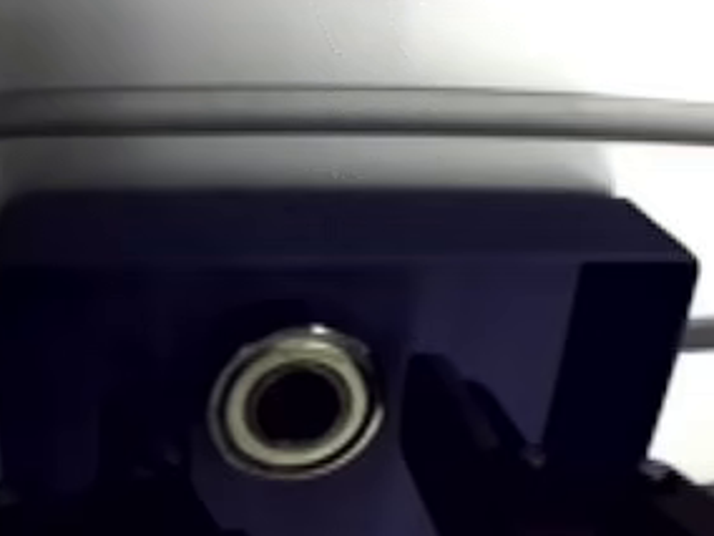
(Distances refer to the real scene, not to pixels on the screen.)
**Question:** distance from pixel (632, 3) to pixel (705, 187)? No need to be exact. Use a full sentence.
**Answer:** Measured in 3D, the distance from pixel (632, 3) to pixel (705, 187) is 0.05 m.

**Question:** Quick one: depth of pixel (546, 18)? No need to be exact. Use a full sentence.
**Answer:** The camera is separated from pixel (546, 18) by 0.18 m.

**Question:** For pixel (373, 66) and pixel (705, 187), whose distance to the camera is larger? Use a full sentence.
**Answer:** For pixel (373, 66) versus pixel (705, 187), the deeper object is pixel (705, 187).

